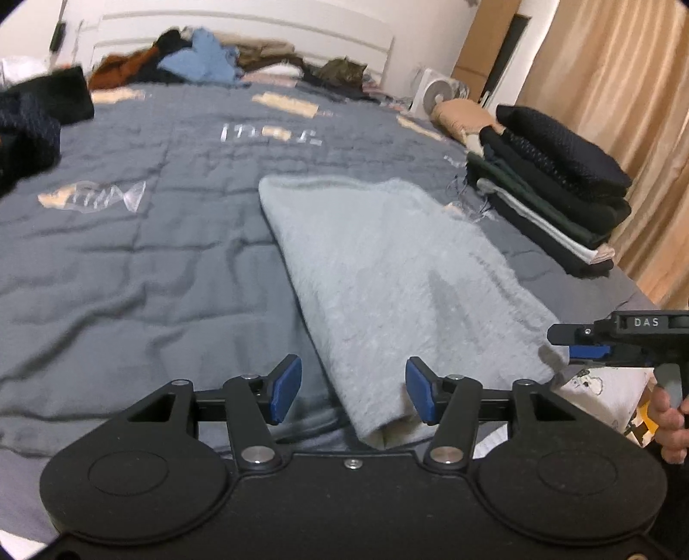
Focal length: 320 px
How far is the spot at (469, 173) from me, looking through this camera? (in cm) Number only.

67.2

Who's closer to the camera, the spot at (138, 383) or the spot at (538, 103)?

spot at (138, 383)

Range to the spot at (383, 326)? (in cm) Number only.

20.7

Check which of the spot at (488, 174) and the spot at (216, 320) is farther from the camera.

spot at (488, 174)

